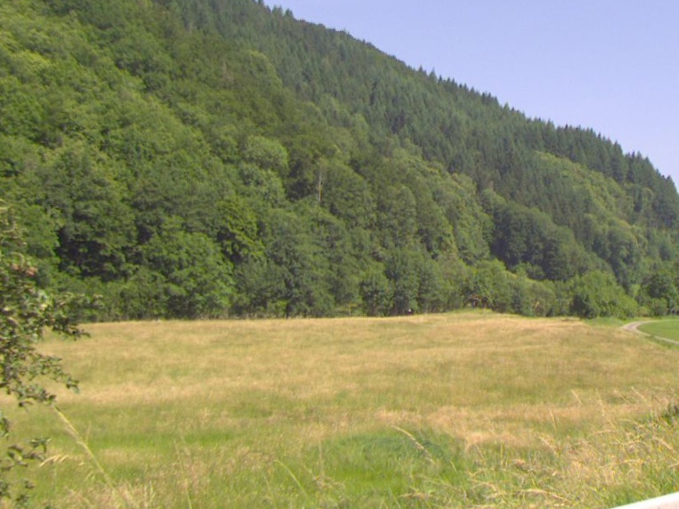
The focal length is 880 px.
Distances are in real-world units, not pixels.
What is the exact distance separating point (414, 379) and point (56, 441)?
29.8 m

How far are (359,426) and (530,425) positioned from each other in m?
9.48

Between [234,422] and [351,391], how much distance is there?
13193 mm

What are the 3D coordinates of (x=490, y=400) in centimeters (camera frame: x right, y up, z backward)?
(1036, -961, -5970)

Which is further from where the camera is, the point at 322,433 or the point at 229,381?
the point at 229,381

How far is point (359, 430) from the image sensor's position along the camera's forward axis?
46471mm

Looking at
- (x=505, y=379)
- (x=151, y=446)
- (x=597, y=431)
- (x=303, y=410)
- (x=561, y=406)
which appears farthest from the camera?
(x=505, y=379)

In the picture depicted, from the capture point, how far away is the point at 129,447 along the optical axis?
39453mm

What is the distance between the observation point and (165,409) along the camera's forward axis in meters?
47.5

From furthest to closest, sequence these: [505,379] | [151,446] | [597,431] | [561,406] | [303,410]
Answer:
[505,379] > [561,406] > [303,410] > [597,431] > [151,446]

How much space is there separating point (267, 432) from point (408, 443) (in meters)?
7.32

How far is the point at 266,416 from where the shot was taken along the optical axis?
1890 inches

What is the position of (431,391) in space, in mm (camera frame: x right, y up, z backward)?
(6288, -8904, -59519)

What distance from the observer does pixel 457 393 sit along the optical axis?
59.9 meters

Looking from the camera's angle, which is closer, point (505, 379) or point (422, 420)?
point (422, 420)

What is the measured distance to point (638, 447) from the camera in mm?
41424

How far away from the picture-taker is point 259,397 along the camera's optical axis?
174 ft

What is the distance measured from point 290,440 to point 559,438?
46.7 feet

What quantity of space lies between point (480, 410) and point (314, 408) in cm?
1067

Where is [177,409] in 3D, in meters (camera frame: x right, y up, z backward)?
(-8.60, -8.00, -47.64)

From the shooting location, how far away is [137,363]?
240 ft

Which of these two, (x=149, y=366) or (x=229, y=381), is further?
(x=149, y=366)

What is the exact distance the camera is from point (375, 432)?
45.6m
